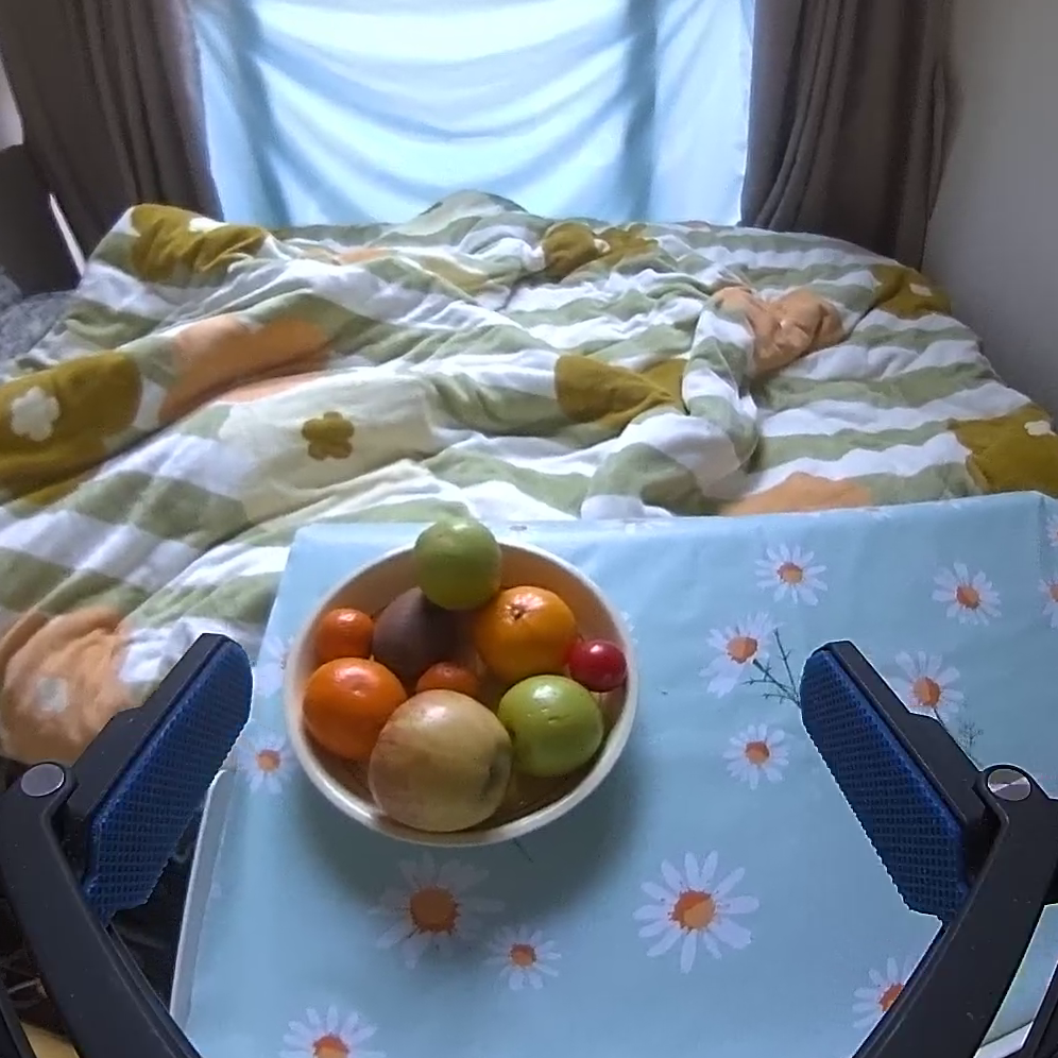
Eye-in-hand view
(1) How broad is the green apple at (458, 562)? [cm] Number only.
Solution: 4.9
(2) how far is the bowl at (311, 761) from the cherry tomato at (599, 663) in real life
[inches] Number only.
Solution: 6.4
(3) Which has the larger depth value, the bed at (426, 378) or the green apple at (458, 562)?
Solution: bed
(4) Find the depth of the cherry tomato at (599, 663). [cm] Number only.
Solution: 33.6
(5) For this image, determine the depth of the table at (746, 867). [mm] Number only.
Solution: 283
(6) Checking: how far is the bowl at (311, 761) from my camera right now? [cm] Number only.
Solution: 30.4
